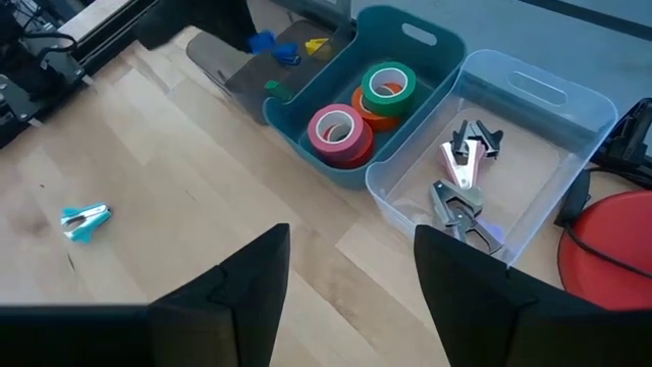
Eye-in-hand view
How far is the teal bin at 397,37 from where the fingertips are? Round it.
Around 36 cm
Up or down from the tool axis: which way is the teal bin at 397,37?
Up
